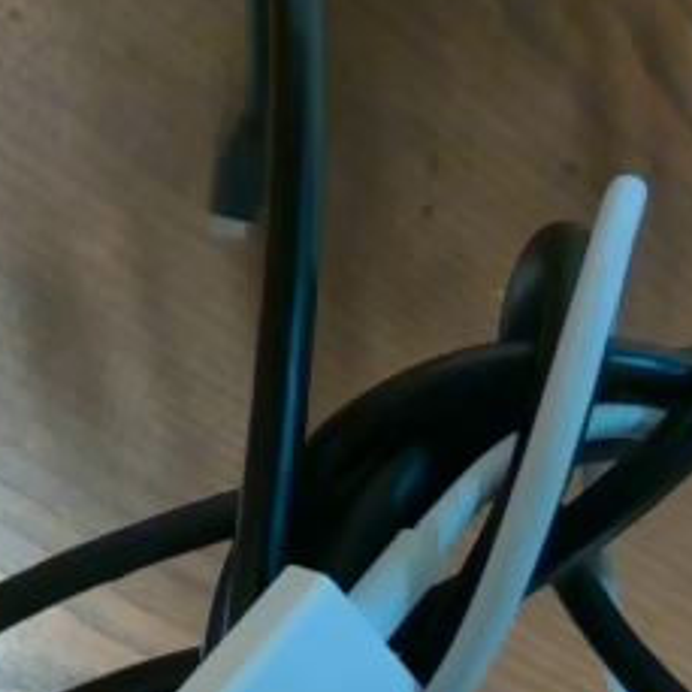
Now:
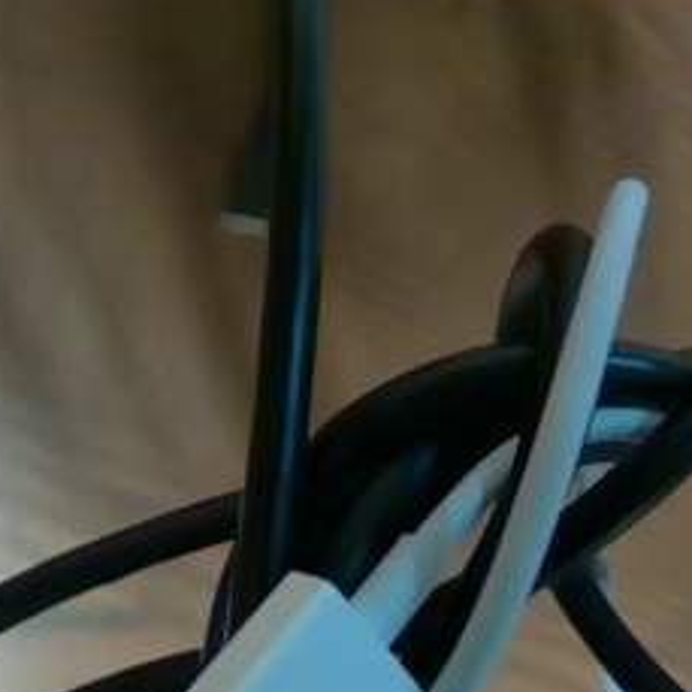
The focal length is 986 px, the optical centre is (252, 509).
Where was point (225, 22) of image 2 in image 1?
[348, 147]
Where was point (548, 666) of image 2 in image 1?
out of view
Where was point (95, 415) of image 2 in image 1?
[172, 493]
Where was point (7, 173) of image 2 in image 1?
[128, 259]
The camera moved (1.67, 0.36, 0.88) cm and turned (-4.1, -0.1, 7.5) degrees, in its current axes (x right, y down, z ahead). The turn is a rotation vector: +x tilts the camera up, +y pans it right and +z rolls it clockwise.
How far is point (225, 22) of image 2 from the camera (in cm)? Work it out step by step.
Same point in image 1: (348, 147)
Lens distortion: small
Without the rotation = (348, 147) rotated by (4.1, 0.1, -7.5) degrees = (298, 55)
Disparity in x = 298 - 225 = 73 px
Pixels from centre = 298 - 252 = 46 px
Depth = (focal length * move right - pixels from centre * move ahead) / disparity = (986 * 1.67 - 46 * 0.88) / 73 = (1646.62 - 40.48) / 73 = 1606.14 / 73 = 22.0 cm
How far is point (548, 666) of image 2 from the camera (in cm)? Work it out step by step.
Same point in image 1: out of view, so can't triangulate
Depth by eye ≈ 30.0 cm
